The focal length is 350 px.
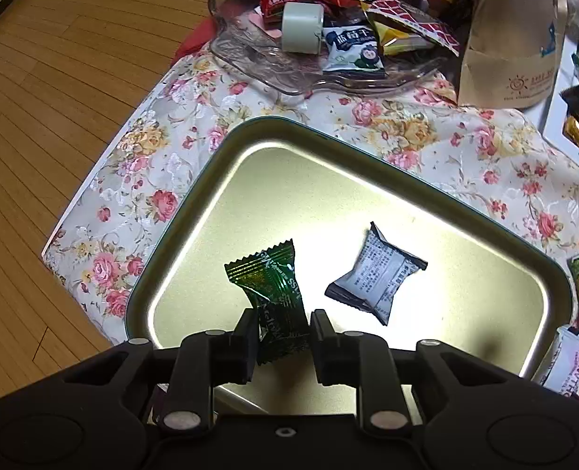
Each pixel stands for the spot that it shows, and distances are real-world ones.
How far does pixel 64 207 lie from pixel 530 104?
79.1 centimetres

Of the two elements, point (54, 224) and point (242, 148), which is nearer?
point (242, 148)

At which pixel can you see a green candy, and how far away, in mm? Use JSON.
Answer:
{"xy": [279, 291], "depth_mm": 143}

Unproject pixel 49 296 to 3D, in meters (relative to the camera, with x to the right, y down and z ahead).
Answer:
(-0.484, 0.123, 0.580)

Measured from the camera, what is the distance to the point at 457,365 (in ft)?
0.258

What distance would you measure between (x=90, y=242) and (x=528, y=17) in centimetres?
41.5

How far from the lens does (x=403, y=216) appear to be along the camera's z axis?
0.257m

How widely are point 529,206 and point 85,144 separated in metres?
0.785

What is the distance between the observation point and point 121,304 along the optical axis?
25.9 centimetres

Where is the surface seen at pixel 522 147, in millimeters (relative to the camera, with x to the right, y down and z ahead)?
(193, -72, 237)

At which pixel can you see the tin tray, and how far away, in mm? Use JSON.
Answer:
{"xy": [171, 254], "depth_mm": 255}

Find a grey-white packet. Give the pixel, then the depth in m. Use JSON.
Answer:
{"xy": [378, 277], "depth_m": 0.229}

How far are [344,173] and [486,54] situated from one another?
6.32 inches

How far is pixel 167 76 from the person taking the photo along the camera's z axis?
0.311m

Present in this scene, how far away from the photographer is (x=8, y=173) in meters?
0.664

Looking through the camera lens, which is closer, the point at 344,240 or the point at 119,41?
the point at 344,240

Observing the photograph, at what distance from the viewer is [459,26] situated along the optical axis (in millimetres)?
274

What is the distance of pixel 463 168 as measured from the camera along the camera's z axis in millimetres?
260

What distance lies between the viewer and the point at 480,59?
0.231 metres

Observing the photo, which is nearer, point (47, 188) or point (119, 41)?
point (47, 188)
